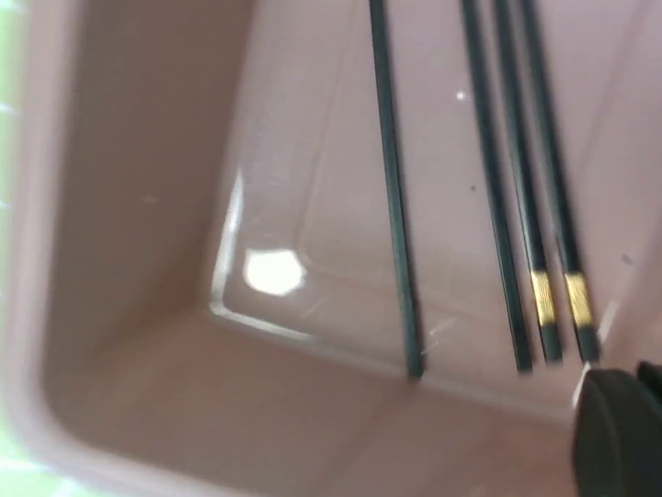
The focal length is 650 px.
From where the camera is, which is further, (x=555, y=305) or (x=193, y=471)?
(x=555, y=305)

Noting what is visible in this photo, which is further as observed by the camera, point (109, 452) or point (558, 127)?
point (558, 127)

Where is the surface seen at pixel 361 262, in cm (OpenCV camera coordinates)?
(1.3, 0.6, 27.0)

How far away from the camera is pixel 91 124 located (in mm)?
183

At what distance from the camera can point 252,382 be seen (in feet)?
0.827

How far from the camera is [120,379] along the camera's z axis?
22.5 centimetres

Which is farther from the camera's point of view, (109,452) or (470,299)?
(470,299)

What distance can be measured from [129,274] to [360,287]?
9.3 cm

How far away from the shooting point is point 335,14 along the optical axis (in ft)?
0.822

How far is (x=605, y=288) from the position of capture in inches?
10.04

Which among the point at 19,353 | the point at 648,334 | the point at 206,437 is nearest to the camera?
the point at 19,353

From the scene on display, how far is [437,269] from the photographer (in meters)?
0.265

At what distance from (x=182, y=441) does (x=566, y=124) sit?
0.180 meters

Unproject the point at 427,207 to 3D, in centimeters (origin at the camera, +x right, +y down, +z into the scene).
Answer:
(3.9, -1.6, 26.1)

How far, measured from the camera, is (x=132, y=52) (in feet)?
0.613

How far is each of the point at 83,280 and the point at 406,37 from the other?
145 millimetres

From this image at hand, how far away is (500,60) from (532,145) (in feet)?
0.114

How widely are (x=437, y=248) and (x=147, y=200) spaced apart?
0.114 meters

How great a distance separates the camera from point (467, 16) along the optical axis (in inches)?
9.55

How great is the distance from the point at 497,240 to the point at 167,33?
143 millimetres

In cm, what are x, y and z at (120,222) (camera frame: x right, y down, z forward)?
(-6.6, -0.8, 21.0)

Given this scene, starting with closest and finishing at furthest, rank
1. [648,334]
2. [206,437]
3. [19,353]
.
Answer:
[19,353]
[206,437]
[648,334]

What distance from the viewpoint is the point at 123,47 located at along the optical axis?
18.3 centimetres
